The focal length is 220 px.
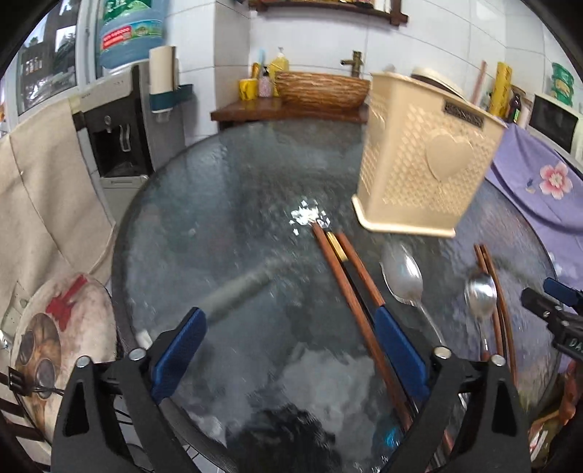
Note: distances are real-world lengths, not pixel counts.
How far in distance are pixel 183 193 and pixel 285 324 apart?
0.224 meters

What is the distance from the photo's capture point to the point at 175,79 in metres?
0.499

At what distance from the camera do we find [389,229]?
0.735ft

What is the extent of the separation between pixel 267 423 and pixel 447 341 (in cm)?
14.9

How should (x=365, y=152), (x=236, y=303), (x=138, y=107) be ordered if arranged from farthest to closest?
(x=138, y=107)
(x=365, y=152)
(x=236, y=303)

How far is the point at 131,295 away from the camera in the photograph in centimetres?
15.5

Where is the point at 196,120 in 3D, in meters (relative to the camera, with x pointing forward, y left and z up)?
(0.763, 0.392, 0.517)

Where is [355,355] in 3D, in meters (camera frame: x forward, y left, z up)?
(0.135, -0.044, -0.076)

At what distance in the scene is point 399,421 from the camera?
9.7cm

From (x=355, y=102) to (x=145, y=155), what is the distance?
780 millimetres

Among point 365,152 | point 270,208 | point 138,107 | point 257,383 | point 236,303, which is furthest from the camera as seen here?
point 138,107

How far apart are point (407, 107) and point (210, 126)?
0.861 m

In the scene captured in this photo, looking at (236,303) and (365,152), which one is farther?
(365,152)

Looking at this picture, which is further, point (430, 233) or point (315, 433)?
point (430, 233)

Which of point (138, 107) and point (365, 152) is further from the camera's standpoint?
point (138, 107)

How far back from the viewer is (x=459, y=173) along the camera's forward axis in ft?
0.547

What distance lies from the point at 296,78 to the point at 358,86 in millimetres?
220

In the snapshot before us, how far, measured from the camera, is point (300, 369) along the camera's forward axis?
0.420ft

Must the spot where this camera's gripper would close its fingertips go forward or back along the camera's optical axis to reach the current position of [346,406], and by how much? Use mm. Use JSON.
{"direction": "back", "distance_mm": 21}

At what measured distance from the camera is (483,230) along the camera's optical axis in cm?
24.8

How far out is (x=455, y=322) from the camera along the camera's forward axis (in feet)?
0.487

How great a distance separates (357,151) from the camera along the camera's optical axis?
0.401 meters

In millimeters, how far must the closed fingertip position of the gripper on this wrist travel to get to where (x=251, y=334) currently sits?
41

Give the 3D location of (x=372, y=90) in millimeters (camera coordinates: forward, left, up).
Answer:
(168, -79, 150)

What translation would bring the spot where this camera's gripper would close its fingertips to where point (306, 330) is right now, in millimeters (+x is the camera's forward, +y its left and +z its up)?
(18, -11, -26)

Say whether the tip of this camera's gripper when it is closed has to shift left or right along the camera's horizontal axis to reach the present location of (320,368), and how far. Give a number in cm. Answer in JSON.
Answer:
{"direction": "right", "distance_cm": 1.9}

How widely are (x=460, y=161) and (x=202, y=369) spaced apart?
0.276 m
